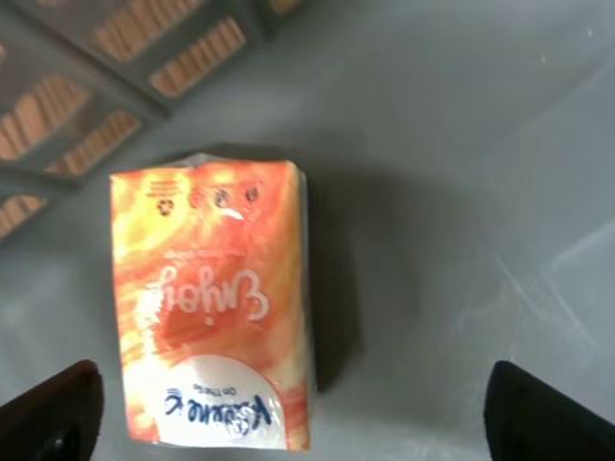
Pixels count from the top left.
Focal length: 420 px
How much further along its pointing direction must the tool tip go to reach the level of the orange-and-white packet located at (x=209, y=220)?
Looks like 31 millimeters.
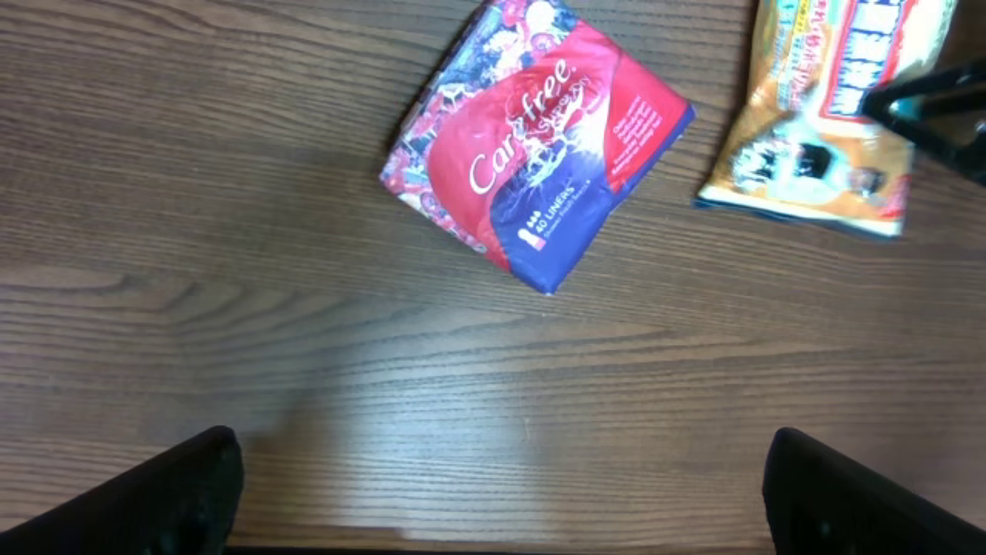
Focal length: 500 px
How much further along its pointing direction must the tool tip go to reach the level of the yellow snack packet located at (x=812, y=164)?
Looks like 242 millimeters.
